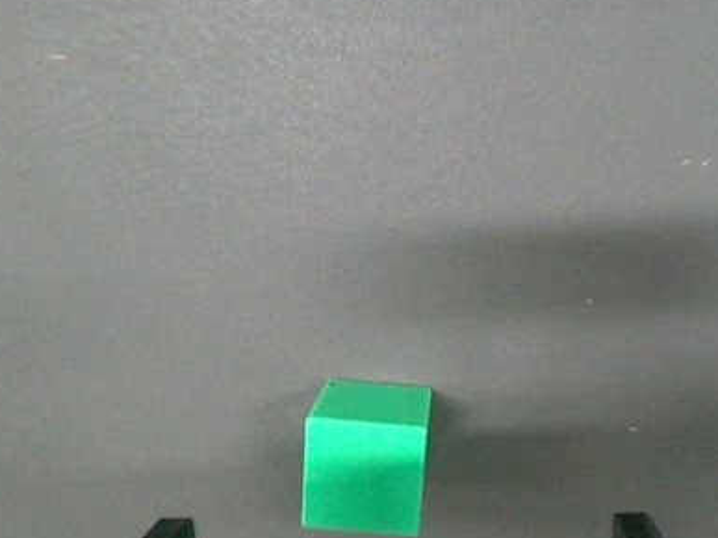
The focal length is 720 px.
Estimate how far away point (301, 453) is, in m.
0.242
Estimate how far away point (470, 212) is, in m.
0.225
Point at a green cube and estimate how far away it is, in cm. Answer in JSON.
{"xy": [366, 427], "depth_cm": 20.5}
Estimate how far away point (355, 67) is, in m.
0.216
